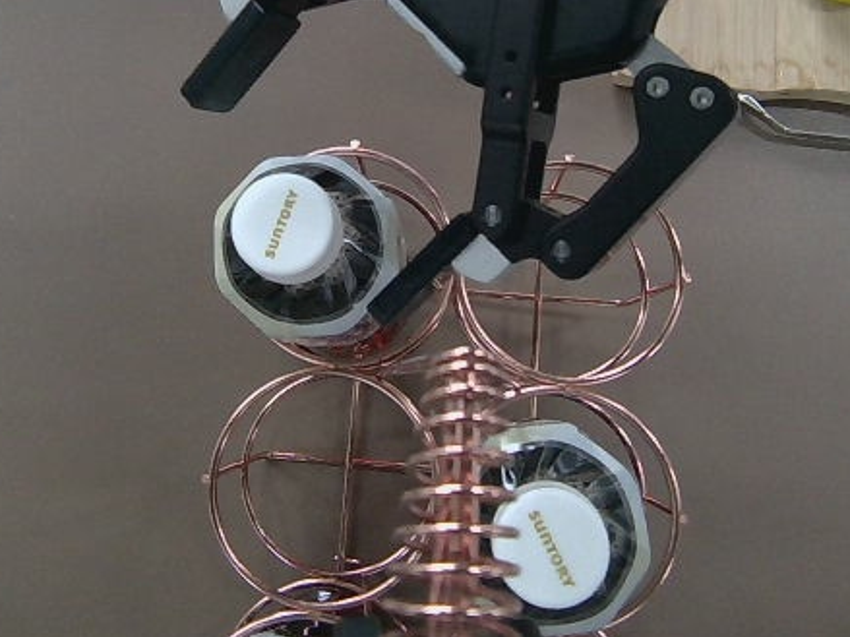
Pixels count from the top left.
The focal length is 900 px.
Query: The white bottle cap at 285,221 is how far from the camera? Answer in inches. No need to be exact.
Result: 10 in
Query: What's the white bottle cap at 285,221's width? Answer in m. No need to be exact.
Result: 0.03 m
